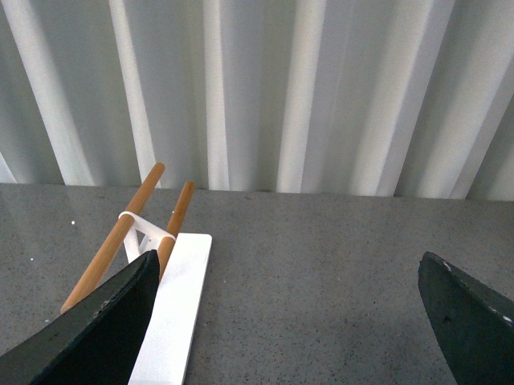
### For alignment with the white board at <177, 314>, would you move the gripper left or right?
left

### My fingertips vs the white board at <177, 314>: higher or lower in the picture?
higher

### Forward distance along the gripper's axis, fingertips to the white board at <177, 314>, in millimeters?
190

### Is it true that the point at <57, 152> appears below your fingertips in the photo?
no

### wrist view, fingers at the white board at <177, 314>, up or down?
down

